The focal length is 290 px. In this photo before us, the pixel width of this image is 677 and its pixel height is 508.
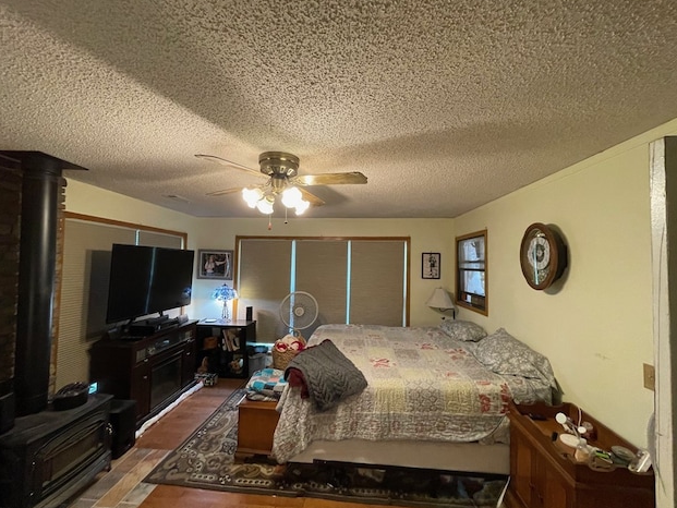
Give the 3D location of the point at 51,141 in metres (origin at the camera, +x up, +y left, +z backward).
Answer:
(0.67, 1.71, -1.72)

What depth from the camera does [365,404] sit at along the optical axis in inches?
85.0

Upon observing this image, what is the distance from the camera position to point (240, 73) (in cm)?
107

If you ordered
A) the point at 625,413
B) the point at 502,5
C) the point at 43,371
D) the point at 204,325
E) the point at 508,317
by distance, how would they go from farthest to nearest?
1. the point at 204,325
2. the point at 508,317
3. the point at 43,371
4. the point at 625,413
5. the point at 502,5

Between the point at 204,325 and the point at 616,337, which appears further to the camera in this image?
the point at 204,325

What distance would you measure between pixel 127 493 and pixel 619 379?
125 inches

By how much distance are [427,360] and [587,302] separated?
128 centimetres

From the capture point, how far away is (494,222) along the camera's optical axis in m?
3.16

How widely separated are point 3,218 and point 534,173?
12.5 ft

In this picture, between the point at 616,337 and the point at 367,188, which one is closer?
the point at 616,337

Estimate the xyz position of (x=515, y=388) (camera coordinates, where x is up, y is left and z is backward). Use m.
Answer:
(-0.97, -1.28, -2.12)

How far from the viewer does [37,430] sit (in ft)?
5.75

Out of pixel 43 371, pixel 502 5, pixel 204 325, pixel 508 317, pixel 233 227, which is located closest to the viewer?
pixel 502 5

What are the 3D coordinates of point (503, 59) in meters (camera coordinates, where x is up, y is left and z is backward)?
(0.65, -0.55, -0.99)

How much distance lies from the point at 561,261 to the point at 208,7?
2.44 m

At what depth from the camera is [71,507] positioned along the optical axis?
1865 mm

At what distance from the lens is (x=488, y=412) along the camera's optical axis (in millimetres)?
2101

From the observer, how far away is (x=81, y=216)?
2635mm

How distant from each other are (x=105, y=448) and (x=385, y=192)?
3108 mm

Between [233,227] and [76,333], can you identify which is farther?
[233,227]

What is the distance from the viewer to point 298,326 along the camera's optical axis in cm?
399

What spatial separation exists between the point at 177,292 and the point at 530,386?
373 centimetres

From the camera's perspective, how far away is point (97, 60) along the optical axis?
3.29 ft
